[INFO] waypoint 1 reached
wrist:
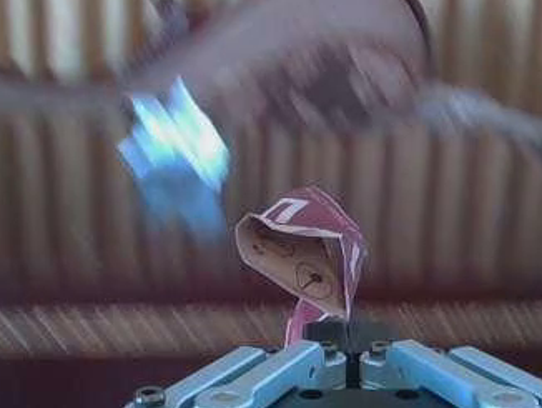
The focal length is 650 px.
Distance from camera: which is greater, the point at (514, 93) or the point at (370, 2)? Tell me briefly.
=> Probably the point at (514, 93).
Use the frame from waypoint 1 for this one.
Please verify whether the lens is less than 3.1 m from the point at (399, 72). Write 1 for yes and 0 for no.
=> 1
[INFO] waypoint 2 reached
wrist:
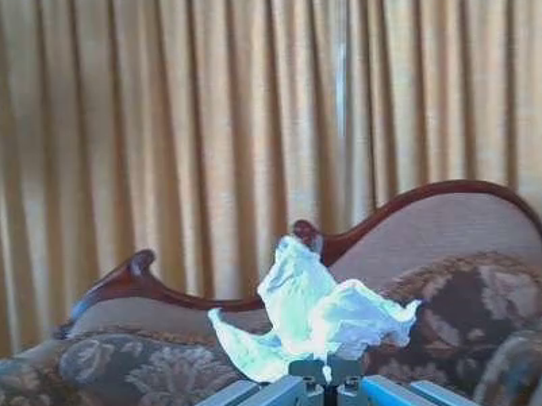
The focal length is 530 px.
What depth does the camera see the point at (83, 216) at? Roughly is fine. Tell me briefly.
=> Its depth is about 2.5 m.
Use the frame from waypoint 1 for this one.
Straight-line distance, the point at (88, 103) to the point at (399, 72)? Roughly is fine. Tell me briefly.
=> Close to 0.9 m.
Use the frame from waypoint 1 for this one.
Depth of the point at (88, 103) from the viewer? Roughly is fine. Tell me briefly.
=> About 1.8 m.
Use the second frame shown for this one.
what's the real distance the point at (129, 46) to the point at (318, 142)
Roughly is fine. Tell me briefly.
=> approx 0.9 m
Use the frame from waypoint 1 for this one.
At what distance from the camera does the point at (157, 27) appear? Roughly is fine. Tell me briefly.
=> I'd say 1.9 m.
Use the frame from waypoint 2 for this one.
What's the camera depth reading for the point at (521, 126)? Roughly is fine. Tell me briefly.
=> Approximately 2.2 m.
